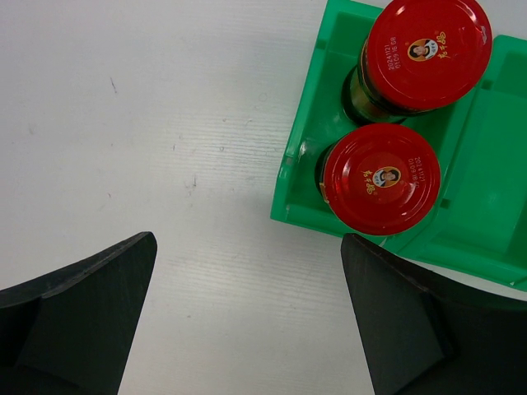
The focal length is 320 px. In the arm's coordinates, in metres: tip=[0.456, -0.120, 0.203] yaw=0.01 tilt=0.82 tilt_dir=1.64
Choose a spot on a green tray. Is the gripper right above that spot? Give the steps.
Green tray: pixel (473, 232)
Going straight down, the gripper lands at: (265, 207)
Error right in the image ≈ 0.202 m
Error up in the image ≈ -0.021 m
Image right, in the arm's axes = (cos(yaw), sin(yaw)) = (cos(0.01), sin(0.01)) = (1.000, 0.010)
Image up, in the arm's axes = (-sin(yaw), cos(yaw)) = (-0.010, 1.000)
Move = error right * image right + error up * image up = 0.202 * (1.000, 0.010) + (-0.021) * (-0.010, 1.000) = (0.202, -0.019) m
New position = tip + move = (0.456, -0.120) + (0.202, -0.019) = (0.658, -0.139) m
Length of the move = sqrt(0.202^2 + (-0.019)^2) = 0.203 m
Lined up (within 0.02 m)? 0.203 >= 0.02, so no
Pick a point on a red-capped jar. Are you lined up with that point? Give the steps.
Red-capped jar: pixel (425, 53)
Going straight down, the gripper lands at: (265, 207)
Error right in the image ≈ 0.093 m
Error up in the image ≈ 0.097 m
Image right, in the arm's axes = (cos(yaw), sin(yaw)) = (cos(0.01), sin(0.01)) = (1.000, 0.010)
Image up, in the arm's axes = (-sin(yaw), cos(yaw)) = (-0.010, 1.000)
Move = error right * image right + error up * image up = 0.093 * (1.000, 0.010) + 0.097 * (-0.010, 1.000) = (0.092, 0.098) m
New position = tip + move = (0.456, -0.120) + (0.092, 0.098) = (0.548, -0.022) m
Length of the move = sqrt(0.092^2 + 0.098^2) = 0.134 m
Lined up (within 0.02 m)? 0.134 >= 0.02, so no
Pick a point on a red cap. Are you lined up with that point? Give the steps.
Red cap: pixel (381, 170)
Going straight down, the gripper lands at: (265, 207)
Error right in the image ≈ 0.072 m
Error up in the image ≈ 0.033 m
Image right, in the arm's axes = (cos(yaw), sin(yaw)) = (cos(0.01), sin(0.01)) = (1.000, 0.010)
Image up, in the arm's axes = (-sin(yaw), cos(yaw)) = (-0.010, 1.000)
Move = error right * image right + error up * image up = 0.072 * (1.000, 0.010) + 0.033 * (-0.010, 1.000) = (0.072, 0.034) m
New position = tip + move = (0.456, -0.120) + (0.072, 0.034) = (0.528, -0.086) m
Length of the move = sqrt(0.072^2 + 0.034^2) = 0.080 m
Lined up (within 0.02 m)? 0.080 >= 0.02, so no
